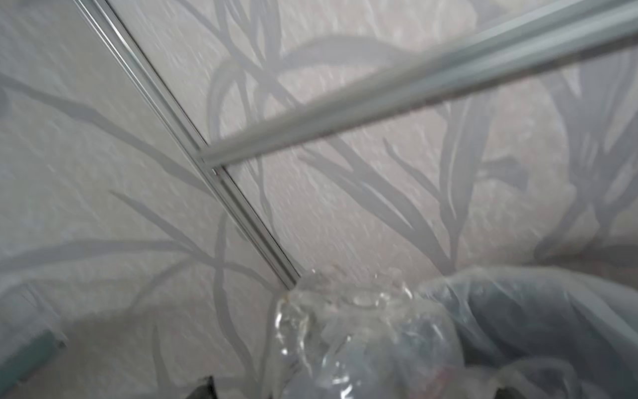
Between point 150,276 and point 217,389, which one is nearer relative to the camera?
point 150,276

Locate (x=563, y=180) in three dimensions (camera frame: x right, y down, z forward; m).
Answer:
(0.221, -0.016, 0.284)

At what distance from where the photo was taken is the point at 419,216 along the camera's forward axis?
42.3 cm

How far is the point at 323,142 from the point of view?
17.81 inches

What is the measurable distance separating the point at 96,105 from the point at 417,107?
50.4 centimetres

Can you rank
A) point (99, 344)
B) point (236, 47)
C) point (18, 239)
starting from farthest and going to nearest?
1. point (99, 344)
2. point (18, 239)
3. point (236, 47)

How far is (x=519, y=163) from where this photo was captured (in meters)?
0.301

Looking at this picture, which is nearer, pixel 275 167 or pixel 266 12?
pixel 266 12

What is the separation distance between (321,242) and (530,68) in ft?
1.398

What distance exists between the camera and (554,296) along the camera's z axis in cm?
18.5

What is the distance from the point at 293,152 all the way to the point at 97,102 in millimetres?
325

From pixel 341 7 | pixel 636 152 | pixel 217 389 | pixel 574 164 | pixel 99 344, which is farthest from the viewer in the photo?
pixel 217 389

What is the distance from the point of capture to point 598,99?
236 mm

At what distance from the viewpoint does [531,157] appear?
0.291 meters

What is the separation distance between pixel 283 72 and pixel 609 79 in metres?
0.325

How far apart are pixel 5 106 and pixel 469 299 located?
62.5 centimetres

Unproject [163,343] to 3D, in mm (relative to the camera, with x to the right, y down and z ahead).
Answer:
(-265, 234, 602)

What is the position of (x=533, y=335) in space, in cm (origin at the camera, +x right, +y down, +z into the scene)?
(14.2, 8.4, 20.7)

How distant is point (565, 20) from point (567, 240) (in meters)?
0.207

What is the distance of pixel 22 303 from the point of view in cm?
48.8

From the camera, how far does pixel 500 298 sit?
0.694 ft

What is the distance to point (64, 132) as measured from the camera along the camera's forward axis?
540 mm

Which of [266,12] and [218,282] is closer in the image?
[266,12]
